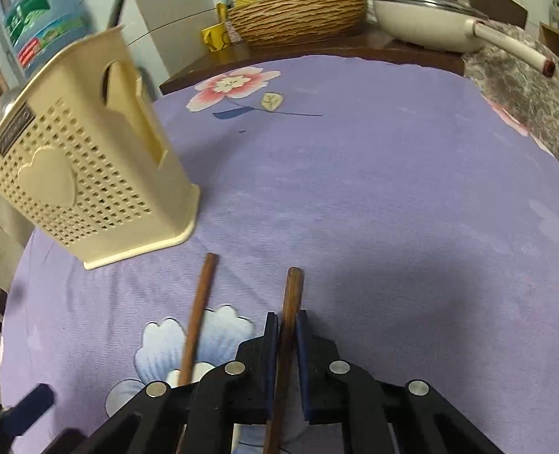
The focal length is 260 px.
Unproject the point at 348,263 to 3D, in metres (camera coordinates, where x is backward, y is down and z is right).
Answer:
(-0.137, 0.020, 0.038)

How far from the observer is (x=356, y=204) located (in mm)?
161

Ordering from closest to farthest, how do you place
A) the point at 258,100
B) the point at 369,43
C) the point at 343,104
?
the point at 343,104, the point at 258,100, the point at 369,43

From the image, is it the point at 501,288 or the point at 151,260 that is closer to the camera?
the point at 501,288

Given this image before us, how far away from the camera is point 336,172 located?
0.184m

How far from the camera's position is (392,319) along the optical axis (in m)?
0.111

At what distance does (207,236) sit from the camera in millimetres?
178

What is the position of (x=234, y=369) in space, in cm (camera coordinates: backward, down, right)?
(-7.3, 4.6, -1.5)

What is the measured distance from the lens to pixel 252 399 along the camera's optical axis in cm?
6.3

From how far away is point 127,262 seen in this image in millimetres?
185

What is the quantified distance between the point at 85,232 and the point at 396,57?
1.931ft

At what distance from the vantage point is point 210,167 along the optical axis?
0.764 ft

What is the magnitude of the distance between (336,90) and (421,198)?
0.644 feet

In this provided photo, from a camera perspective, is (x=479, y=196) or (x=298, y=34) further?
(x=298, y=34)

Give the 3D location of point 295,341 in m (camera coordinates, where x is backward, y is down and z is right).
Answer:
(-0.114, 0.055, 0.007)

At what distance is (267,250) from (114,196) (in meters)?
0.107

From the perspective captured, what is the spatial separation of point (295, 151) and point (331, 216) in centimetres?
8.2

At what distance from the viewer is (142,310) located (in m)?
0.153

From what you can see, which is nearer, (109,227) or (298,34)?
(109,227)

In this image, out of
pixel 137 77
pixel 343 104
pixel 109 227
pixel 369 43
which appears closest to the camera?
pixel 137 77

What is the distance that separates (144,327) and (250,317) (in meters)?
0.078

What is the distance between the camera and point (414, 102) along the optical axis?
0.723ft

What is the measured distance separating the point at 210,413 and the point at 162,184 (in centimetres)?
14.2
